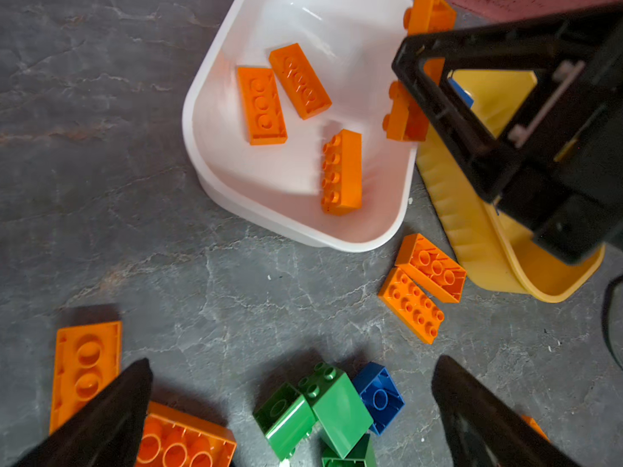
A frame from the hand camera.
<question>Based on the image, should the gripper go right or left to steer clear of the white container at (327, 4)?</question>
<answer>left</answer>
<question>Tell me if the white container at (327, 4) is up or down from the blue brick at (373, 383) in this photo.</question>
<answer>up</answer>
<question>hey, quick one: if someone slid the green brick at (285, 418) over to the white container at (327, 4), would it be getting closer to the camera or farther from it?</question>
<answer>farther</answer>
